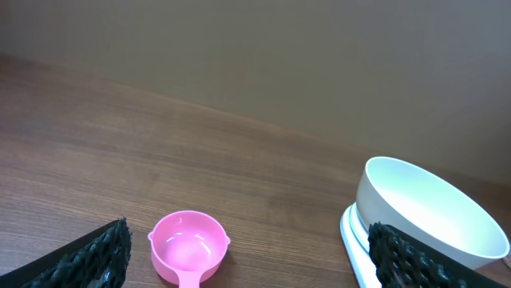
The gripper's remaining advance to be level with the scale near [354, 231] is 181 millimetres.
To face the pink scoop head-on, the arm should shift in its camera frame down.
The axial distance from the jaws to the pink scoop is 136 millimetres.
